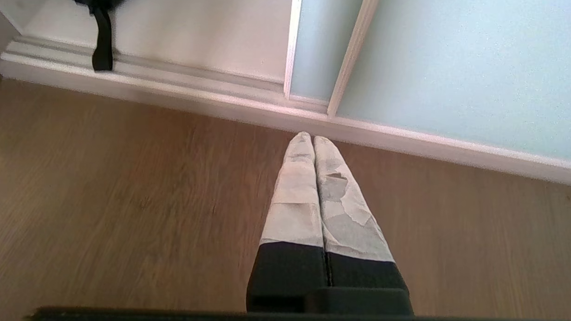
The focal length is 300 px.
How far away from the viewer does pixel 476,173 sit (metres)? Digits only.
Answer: 0.859
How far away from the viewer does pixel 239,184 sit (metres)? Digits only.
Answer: 0.771
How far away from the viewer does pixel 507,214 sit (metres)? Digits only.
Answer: 0.817
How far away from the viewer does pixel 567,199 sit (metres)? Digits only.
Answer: 0.858
